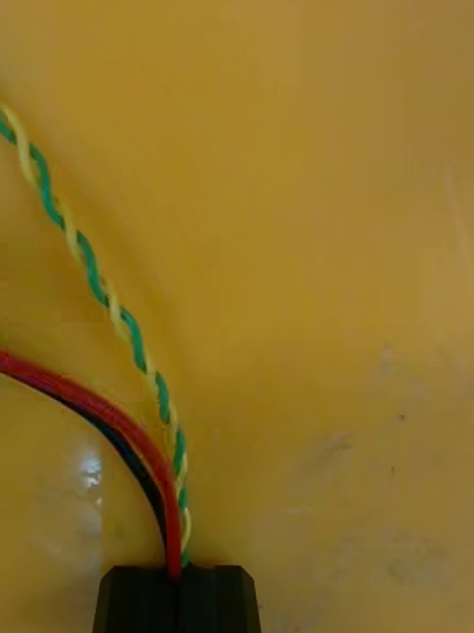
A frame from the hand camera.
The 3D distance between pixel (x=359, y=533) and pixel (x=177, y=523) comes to 3 cm.
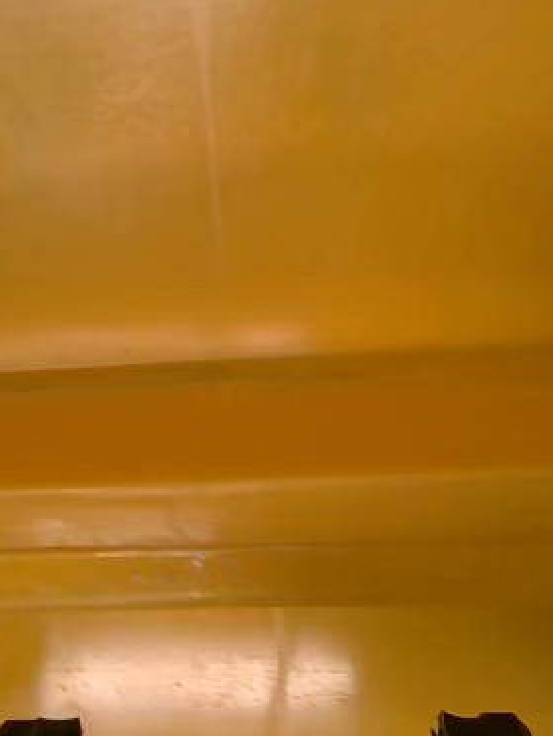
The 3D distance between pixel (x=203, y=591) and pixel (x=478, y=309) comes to 10 cm.
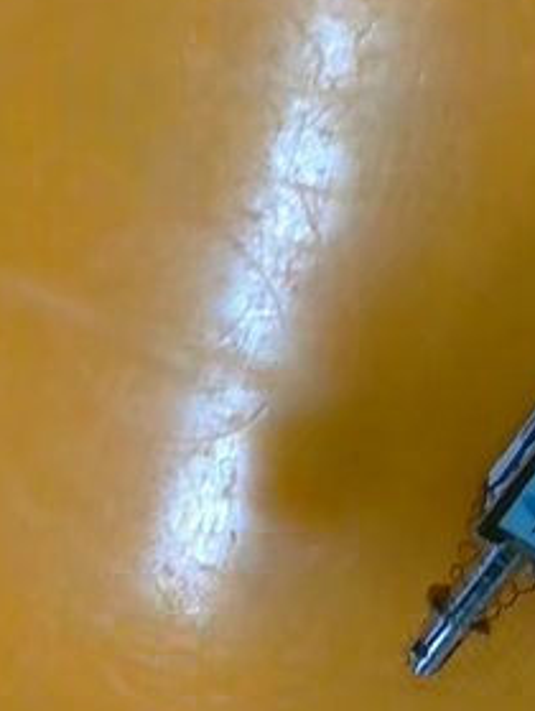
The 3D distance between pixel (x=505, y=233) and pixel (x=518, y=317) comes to 1 cm.
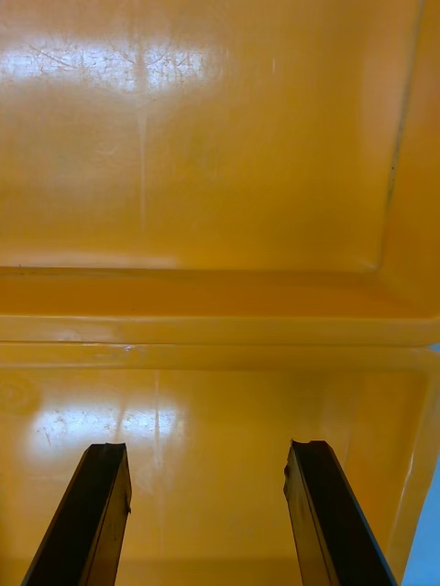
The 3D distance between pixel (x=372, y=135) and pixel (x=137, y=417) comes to 25 cm.
